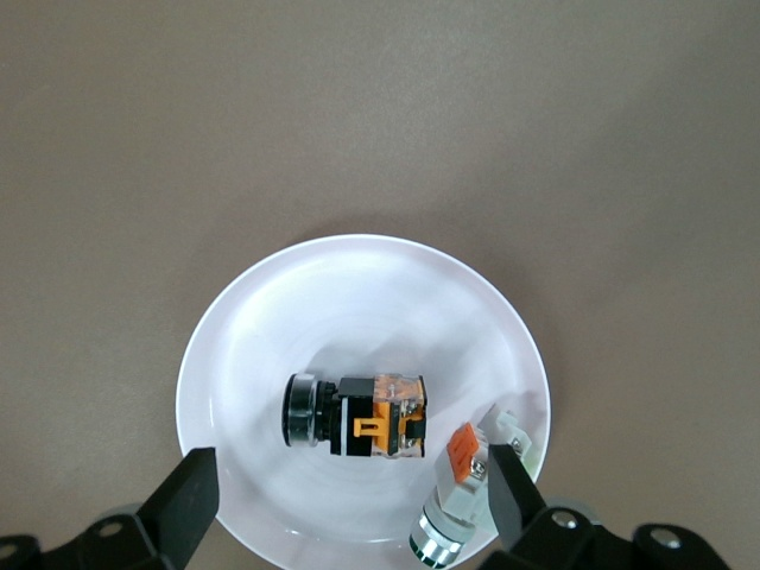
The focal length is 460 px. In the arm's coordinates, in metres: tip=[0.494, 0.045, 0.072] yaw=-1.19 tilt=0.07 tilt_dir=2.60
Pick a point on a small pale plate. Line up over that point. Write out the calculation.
Small pale plate: at (358, 303)
Where the gripper would land: (363, 402)
Gap right in the picture ≈ -0.004 m
Gap up in the picture ≈ 0.040 m
Picture right, in the arm's axes = (cos(yaw), sin(yaw)) = (cos(-1.19), sin(-1.19)) = (0.372, -0.928)
Picture up, in the arm's axes = (-sin(yaw), cos(yaw)) = (0.928, 0.372)
Move = gap right × picture right + gap up × picture up = -0.004 × (0.372, -0.928) + 0.040 × (0.928, 0.372) = (0.036, 0.019) m
Goal = tip + move = (0.494, 0.045) + (0.036, 0.019) = (0.530, 0.064) m
Distance to move = √(0.036² + 0.019²) = 0.041 m
Already lined up (within 0.02 m)? 0.041 ≥ 0.02, so no
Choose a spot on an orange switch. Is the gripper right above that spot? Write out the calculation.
Orange switch: at (358, 416)
Where the gripper would land: (363, 402)
Gap right in the picture ≈ -0.002 m
Gap up in the picture ≈ -0.006 m
Picture right, in the arm's axes = (cos(yaw), sin(yaw)) = (cos(-1.19), sin(-1.19)) = (0.372, -0.928)
Picture up, in the arm's axes = (-sin(yaw), cos(yaw)) = (0.928, 0.372)
Move = gap right × picture right + gap up × picture up = -0.002 × (0.372, -0.928) + (-0.006) × (0.928, 0.372) = (-0.006, 0.000) m
Goal = tip + move = (0.494, 0.045) + (-0.006, 0.000) = (0.488, 0.045) m
Distance to move = √((-0.006)² + 0.000²) = 0.006 m
Lined up (within 0.02 m)? 0.006 < 0.02, so yes
